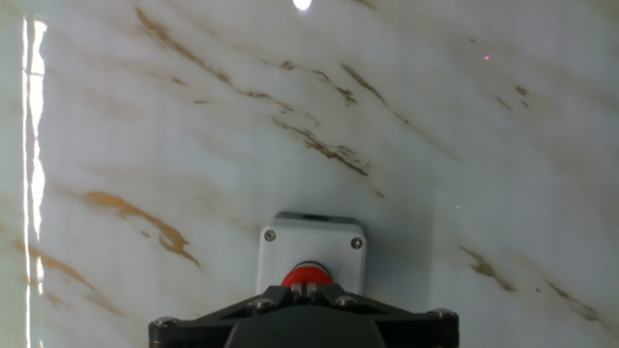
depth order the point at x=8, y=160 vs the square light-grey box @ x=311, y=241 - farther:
point at x=8, y=160
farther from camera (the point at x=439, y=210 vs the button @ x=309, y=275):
point at x=439, y=210
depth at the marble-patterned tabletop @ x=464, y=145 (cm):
34
